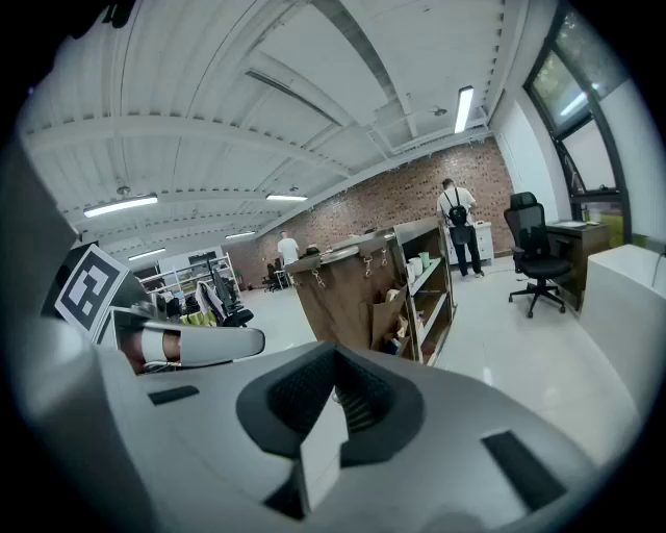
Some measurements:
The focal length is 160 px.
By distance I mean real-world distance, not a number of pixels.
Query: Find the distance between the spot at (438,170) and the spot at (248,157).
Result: approximately 365 centimetres
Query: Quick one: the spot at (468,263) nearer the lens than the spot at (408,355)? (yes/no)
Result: no
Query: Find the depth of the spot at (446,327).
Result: approximately 109 centimetres
